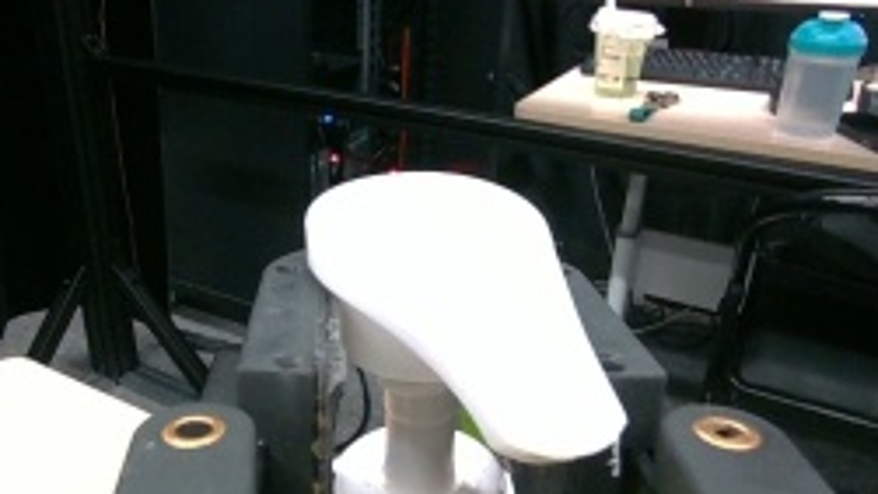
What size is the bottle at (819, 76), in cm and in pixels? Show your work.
True size ≈ 15.6 cm
Endpoints: (806, 133), (836, 11)
Size in pixels = √((836 − 806)² + (133 − 11)²) = 126 px
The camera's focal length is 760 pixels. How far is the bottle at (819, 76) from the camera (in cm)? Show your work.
Distance from the camera = focal length × true size / size in pixels = 760 × 15.6 / 126 = 94.1 cm
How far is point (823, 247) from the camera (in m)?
0.972
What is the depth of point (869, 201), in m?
0.792
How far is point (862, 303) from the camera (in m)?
1.109
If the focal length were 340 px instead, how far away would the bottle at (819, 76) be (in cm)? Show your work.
Distance from the camera = focal length × true size / size in pixels = 340 × 15.6 / 126 = 42.1 cm
